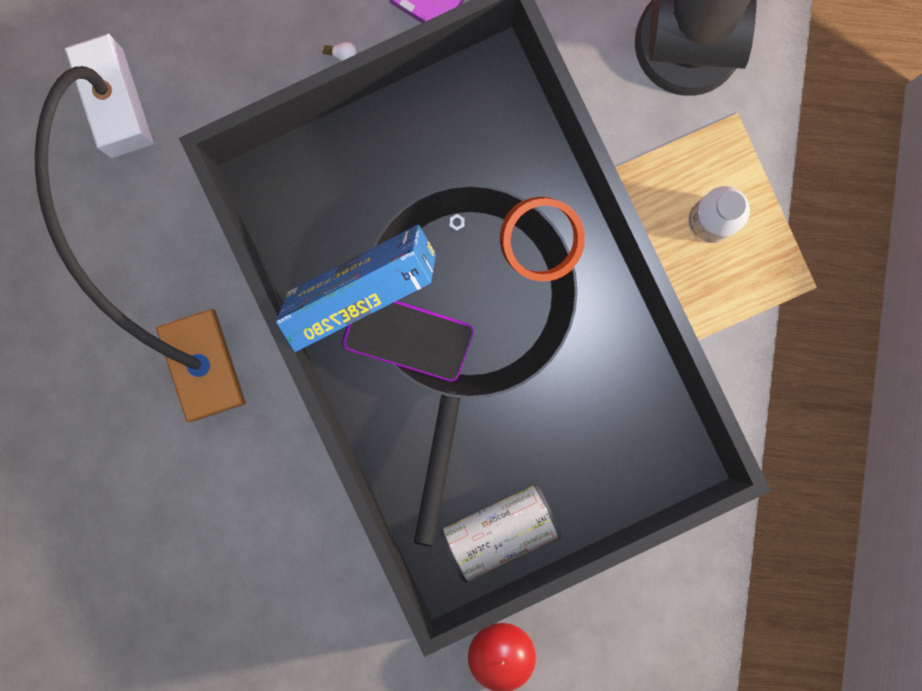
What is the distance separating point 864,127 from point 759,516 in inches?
25.33

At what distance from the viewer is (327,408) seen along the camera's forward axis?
75.04 inches

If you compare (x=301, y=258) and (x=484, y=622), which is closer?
(x=484, y=622)

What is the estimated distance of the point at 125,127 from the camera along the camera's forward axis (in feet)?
6.300

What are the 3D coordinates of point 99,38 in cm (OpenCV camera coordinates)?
(-39.7, -33.8, 192.4)

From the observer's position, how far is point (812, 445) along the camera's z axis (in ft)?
9.119

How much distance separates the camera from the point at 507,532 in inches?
75.66

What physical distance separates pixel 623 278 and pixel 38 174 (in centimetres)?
66.3

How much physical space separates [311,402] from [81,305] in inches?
13.55

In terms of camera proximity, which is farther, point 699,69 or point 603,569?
point 699,69

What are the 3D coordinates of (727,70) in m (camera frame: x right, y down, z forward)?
(0.301, -0.310, 1.974)

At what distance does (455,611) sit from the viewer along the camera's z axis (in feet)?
6.440

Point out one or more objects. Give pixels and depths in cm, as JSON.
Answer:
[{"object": "bulb", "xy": [340, 50], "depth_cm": 198.6}]

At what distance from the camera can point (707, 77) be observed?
1.973 metres

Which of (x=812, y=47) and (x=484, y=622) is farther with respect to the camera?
(x=812, y=47)

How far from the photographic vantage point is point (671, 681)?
1985 millimetres

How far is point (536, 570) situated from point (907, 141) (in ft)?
3.735

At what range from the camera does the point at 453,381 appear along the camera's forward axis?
1.973m
